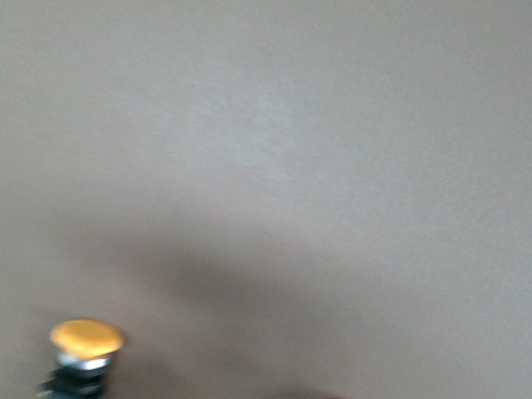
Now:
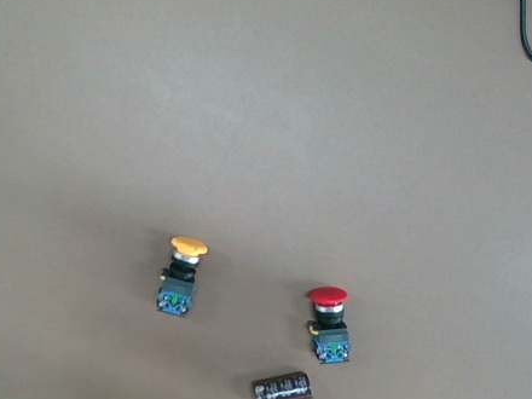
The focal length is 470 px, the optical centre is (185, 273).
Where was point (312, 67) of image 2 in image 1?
[290, 23]
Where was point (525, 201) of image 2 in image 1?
out of view
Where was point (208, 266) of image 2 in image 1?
[130, 367]
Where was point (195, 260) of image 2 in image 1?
[99, 363]
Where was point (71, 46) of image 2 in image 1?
out of view
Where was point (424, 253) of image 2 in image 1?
[506, 341]
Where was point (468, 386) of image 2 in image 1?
out of view
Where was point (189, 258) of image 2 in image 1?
[87, 360]
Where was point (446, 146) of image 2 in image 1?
out of view
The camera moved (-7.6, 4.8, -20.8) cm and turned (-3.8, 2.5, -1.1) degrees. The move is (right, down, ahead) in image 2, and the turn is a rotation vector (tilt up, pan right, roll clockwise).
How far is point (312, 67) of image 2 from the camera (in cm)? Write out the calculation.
In image 1: (290, 23)
Lens distortion: small
Corrected for the turn = (290, 23) rotated by (3.8, -2.5, 1.1) degrees = (277, -14)
Disparity in y = -14 - 67 = -81 px
Pixels from centre = -14 - 273 = -287 px
Depth = (focal length * move down - pixels from centre * move ahead) / disparity = (470 * 4.8 - (-287) * (-20.8)) / (-81) = (2256 - 5969.6) / (-81) = -3713.6 / (-81) = 45.8 cm
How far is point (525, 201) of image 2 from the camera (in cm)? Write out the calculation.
In image 1: out of view, so can't triangulate
Depth ~ 48.4 cm
